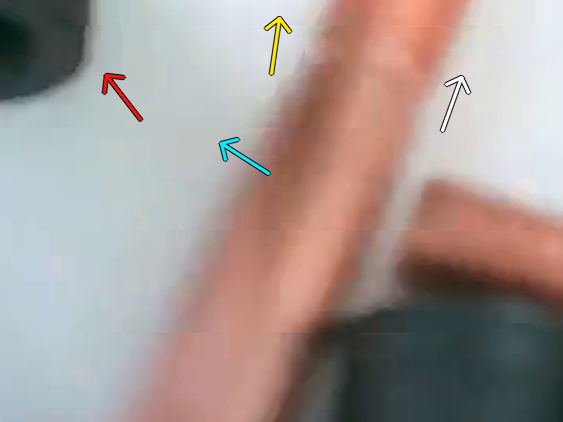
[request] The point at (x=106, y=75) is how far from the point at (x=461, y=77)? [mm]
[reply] Estimated: 74 mm.
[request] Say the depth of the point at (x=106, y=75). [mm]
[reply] Estimated at 147 mm.
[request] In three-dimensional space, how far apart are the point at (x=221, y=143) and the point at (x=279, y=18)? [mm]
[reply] It comes to 29 mm.
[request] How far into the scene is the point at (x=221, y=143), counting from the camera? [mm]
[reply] Around 153 mm.
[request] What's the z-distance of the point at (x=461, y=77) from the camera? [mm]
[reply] 152 mm, roughly.
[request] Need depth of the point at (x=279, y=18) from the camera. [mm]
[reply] It's about 145 mm away.
